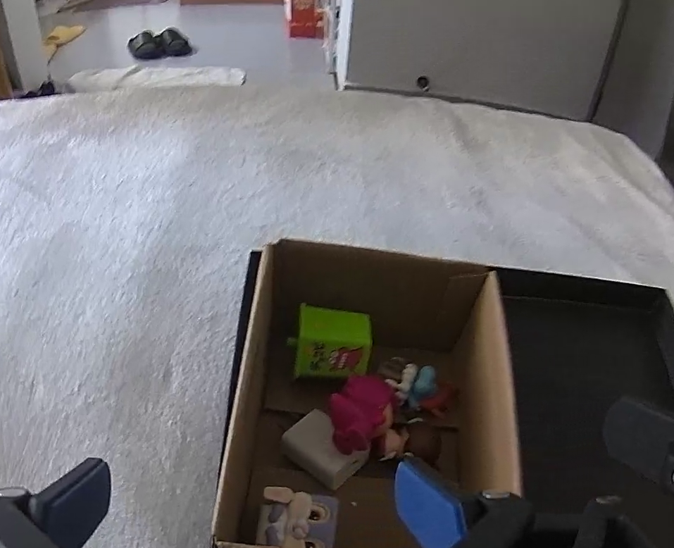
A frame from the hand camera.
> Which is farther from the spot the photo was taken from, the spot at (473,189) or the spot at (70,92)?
spot at (70,92)
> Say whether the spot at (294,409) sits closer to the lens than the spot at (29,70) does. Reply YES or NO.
YES
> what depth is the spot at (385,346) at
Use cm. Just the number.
39.6
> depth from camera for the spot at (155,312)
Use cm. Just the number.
40.9
